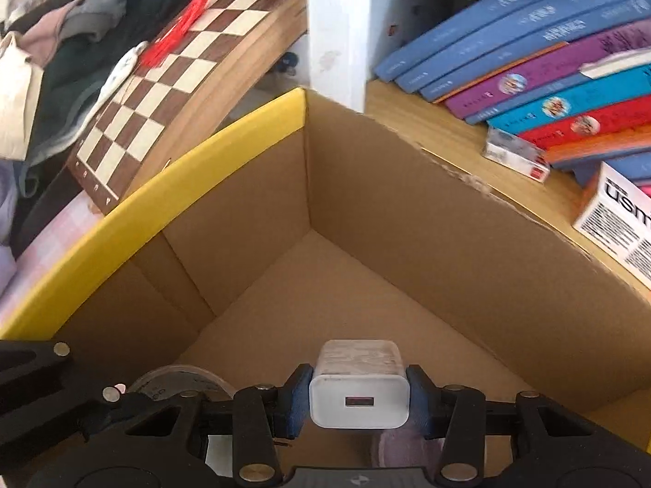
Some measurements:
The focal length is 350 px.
From the image, the width of the larger white USB charger at (360, 387) is estimated at 1.4 inches.
The estimated depth of the box at (415, 224) from the camera is 6.7 inches.
The estimated distance from the box at (415, 224) to the tape roll at (180, 380) is 5.8 inches.
Out of the orange-white carton at (646, 242) and the larger white USB charger at (360, 387), closest to the camera is the larger white USB charger.
